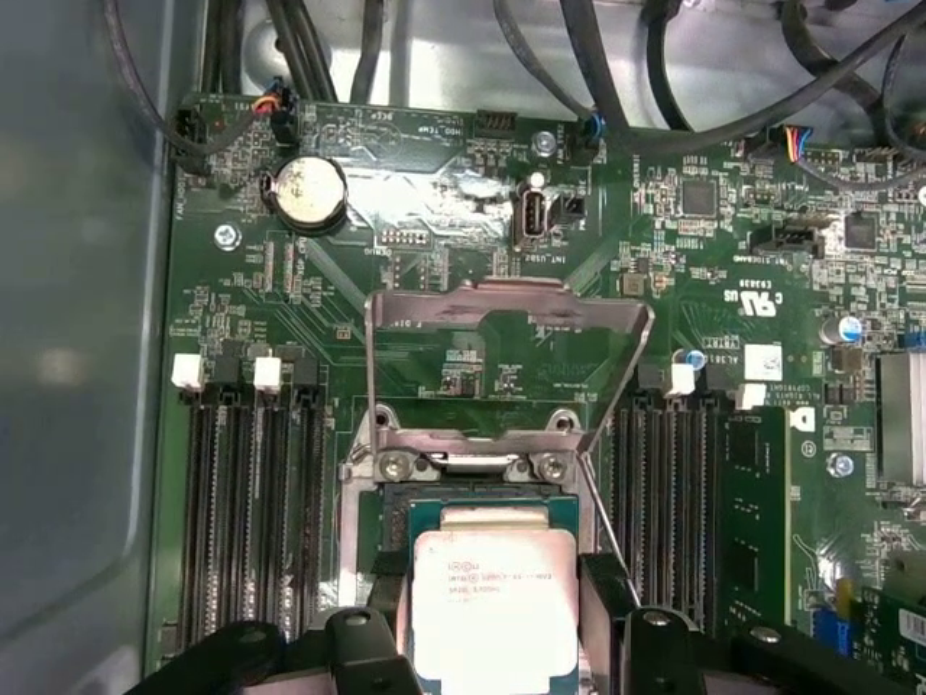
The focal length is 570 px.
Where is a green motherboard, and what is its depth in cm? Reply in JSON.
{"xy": [741, 521], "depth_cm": 16.5}
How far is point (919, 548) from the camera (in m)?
0.187
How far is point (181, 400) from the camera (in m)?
0.153
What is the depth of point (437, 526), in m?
0.147
